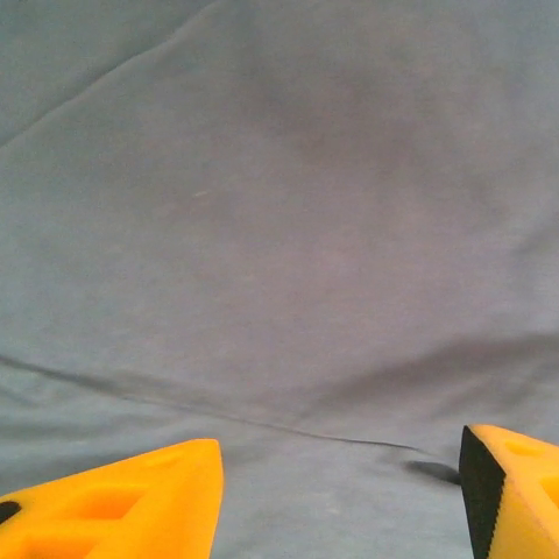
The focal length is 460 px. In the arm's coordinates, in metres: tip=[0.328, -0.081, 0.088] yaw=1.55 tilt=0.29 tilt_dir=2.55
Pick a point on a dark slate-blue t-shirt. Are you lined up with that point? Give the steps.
Dark slate-blue t-shirt: at (340, 233)
Where the gripper would land: (309, 333)
Offset right in the picture ≈ 0.012 m
Offset up in the picture ≈ 0.036 m
Picture right, in the arm's axes = (cos(yaw), sin(yaw)) = (cos(1.55), sin(1.55)) = (0.021, 1.000)
Picture up, in the arm's axes = (-sin(yaw), cos(yaw)) = (-1.000, 0.021)
Move = offset right × picture right + offset up × picture up = 0.012 × (0.021, 1.000) + 0.036 × (-1.000, 0.021) = (-0.036, 0.013) m
New position = tip + move = (0.328, -0.081) + (-0.036, 0.013) = (0.292, -0.068) m
Distance to move = √((-0.036)² + 0.013²) = 0.038 m
Lined up (within 0.02 m)? 0.038 ≥ 0.02, so no
